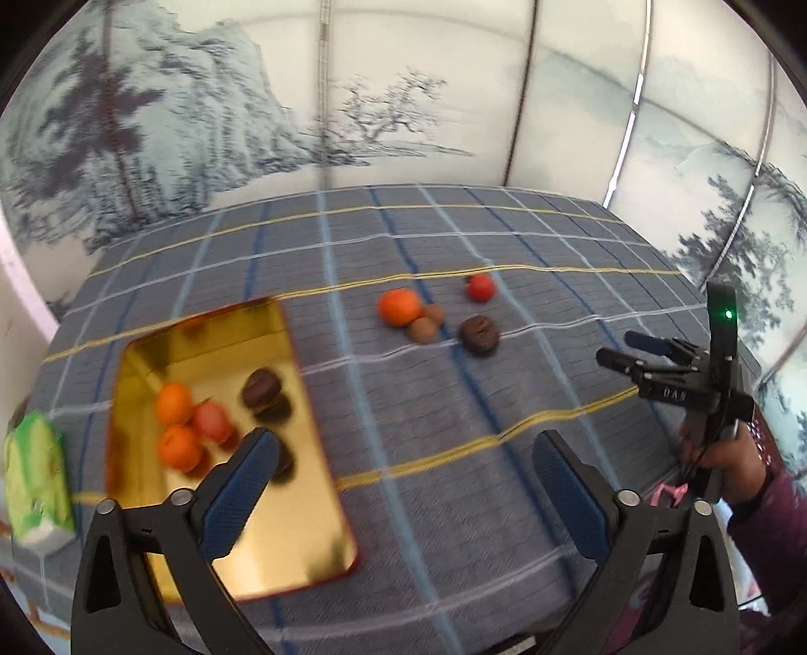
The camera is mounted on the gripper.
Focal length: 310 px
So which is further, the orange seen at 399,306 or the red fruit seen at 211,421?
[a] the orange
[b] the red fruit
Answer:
a
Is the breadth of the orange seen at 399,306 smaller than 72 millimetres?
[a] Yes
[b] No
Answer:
a
